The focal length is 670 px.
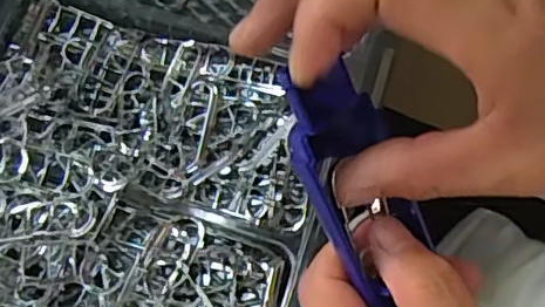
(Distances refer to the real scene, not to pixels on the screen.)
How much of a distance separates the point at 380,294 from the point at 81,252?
0.163 metres

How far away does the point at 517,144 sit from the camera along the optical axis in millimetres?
214

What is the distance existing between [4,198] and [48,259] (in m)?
0.038

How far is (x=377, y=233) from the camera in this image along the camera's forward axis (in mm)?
244

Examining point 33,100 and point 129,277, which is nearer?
point 129,277

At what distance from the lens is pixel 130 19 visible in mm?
396

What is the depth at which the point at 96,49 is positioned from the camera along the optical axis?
382mm

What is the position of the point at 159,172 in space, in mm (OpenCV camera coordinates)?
(-59, 10, 350)

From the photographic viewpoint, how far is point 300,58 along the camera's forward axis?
21.3cm

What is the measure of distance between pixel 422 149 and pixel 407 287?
4.8cm

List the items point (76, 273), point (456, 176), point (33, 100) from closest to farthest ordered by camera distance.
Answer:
1. point (456, 176)
2. point (76, 273)
3. point (33, 100)

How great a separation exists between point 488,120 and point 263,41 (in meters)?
0.088

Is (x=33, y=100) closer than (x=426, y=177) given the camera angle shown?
No

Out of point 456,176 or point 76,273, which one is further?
point 76,273

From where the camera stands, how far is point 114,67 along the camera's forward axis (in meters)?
0.380

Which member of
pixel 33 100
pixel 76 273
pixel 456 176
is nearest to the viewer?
pixel 456 176

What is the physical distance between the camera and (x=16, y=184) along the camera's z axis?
33.2cm

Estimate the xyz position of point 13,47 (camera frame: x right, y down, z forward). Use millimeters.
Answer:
(-146, -60, 373)

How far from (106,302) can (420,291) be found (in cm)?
16.5

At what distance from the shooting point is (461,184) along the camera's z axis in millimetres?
225

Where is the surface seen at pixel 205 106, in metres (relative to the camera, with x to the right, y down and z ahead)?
(-0.037, -0.026, 0.368)

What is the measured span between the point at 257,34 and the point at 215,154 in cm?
12.4

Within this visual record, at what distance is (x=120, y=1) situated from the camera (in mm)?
403
